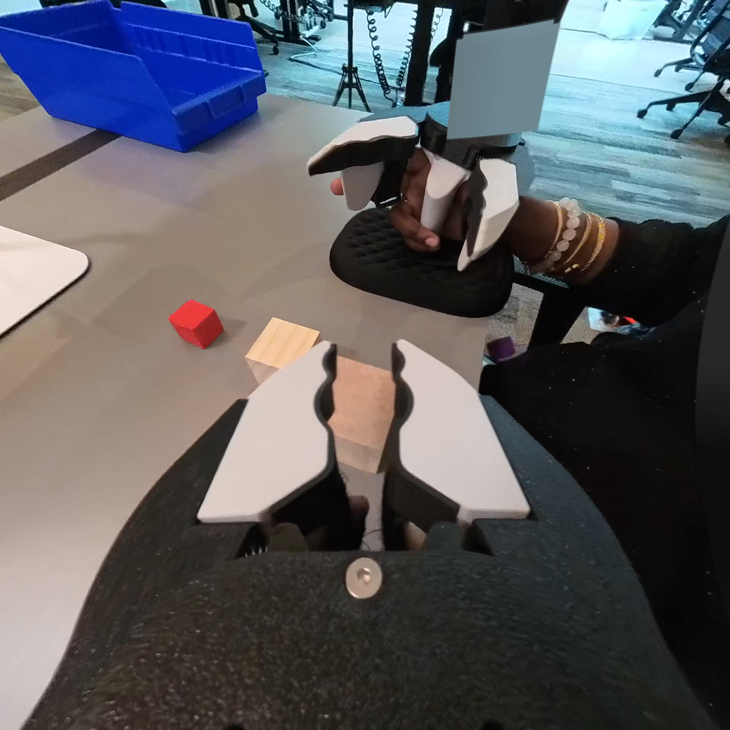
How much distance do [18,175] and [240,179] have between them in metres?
0.274

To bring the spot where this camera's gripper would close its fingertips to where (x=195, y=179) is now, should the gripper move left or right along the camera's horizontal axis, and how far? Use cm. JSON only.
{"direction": "left", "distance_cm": 22.2}

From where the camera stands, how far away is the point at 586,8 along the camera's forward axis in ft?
14.858

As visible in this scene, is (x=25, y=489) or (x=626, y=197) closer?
(x=25, y=489)

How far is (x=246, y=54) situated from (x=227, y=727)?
0.714m

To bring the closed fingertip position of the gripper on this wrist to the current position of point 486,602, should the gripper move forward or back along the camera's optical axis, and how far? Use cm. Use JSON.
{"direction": "back", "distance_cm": 9.8}

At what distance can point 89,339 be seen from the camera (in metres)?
0.255

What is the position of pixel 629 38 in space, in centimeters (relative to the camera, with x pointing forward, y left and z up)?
(383.2, -330.9, 408.9)

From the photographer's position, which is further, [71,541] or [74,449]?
[74,449]

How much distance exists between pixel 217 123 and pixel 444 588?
0.621 meters

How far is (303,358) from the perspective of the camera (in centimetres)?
11.3

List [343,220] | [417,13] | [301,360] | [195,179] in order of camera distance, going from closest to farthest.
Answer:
1. [301,360]
2. [343,220]
3. [195,179]
4. [417,13]

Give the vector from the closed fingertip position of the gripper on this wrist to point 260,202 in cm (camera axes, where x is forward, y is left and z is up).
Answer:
(23.4, 12.9, 19.2)

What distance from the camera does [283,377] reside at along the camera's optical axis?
104 millimetres

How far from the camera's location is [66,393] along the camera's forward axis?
22.8 cm

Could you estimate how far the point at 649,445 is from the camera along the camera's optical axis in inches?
7.80

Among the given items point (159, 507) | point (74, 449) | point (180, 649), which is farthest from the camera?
point (74, 449)

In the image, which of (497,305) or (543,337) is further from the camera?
(543,337)

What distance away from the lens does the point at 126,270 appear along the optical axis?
0.992 feet

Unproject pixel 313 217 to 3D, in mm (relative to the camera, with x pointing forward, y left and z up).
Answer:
(367, 61, 176)

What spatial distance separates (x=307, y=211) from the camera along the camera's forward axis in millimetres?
372

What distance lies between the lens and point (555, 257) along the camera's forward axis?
31.1 cm

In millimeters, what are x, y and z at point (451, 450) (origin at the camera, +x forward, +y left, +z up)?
(77, -22, -21)

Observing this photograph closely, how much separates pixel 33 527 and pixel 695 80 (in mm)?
5002

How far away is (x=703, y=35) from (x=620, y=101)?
50.8 cm

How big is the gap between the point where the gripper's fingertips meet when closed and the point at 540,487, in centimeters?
9.3

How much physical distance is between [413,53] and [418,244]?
5.237 feet
